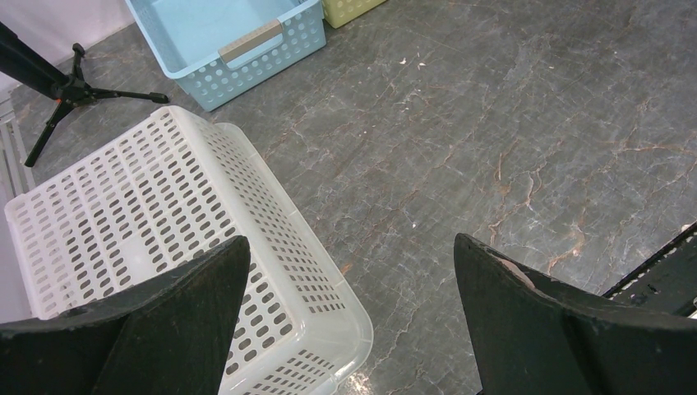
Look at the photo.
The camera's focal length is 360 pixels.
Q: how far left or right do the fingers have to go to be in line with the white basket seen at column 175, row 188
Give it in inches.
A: left: 6.3
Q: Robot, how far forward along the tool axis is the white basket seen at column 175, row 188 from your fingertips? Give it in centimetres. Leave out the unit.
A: 13.1
